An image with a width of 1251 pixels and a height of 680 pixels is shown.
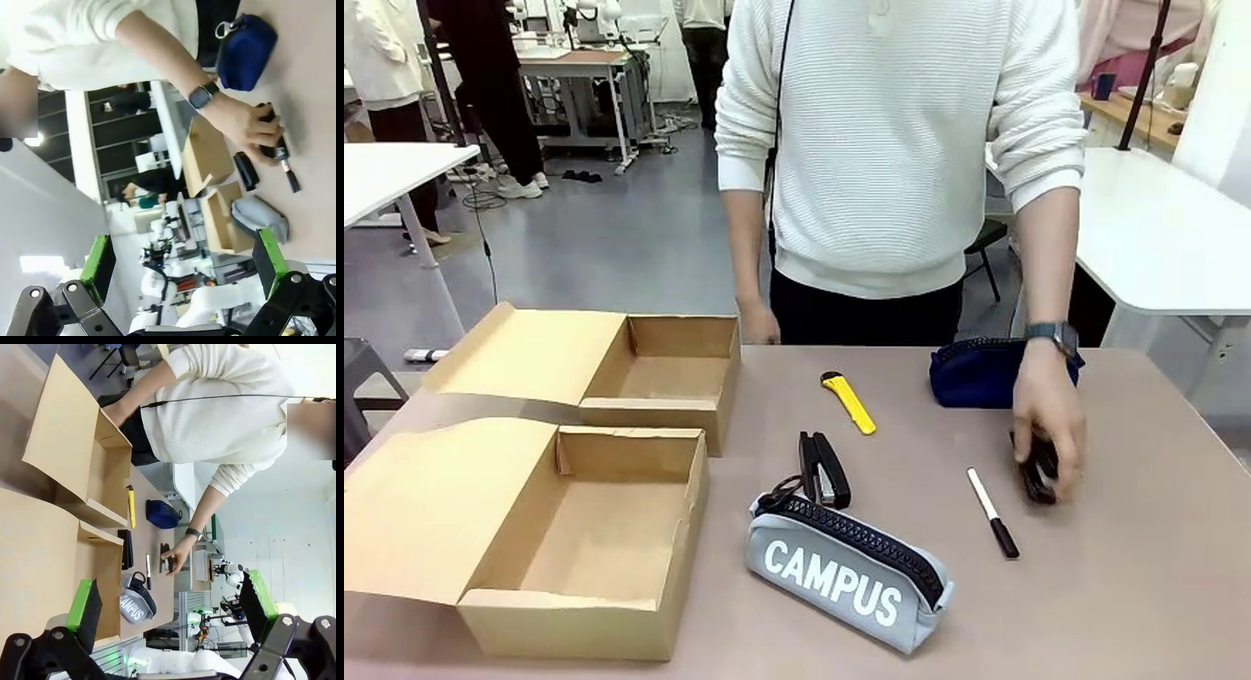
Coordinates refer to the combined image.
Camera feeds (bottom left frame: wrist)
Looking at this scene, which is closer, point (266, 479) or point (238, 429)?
point (238, 429)

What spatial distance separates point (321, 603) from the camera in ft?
9.490

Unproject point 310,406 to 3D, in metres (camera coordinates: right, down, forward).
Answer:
(0.493, -0.364, 0.726)

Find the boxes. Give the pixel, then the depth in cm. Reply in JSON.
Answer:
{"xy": [102, 554], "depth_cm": 60.9}

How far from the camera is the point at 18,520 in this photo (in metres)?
0.308

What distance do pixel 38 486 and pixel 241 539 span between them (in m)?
3.402

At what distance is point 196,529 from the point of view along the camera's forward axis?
107.3 cm

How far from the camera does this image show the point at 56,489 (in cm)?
50.1

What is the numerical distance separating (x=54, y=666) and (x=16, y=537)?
0.270 meters

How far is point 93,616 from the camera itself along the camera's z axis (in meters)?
0.116

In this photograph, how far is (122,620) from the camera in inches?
28.45

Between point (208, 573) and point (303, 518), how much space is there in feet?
6.418

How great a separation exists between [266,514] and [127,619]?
326.2 cm

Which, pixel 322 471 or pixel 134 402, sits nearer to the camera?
pixel 134 402

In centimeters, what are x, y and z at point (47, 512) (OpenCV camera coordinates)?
(-18.5, 0.0, 36.3)

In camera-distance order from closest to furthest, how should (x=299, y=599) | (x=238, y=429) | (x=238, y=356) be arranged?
1. (x=238, y=356)
2. (x=238, y=429)
3. (x=299, y=599)

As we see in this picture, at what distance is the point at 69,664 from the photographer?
0.074 metres

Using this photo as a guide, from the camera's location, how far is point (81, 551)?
0.562 m
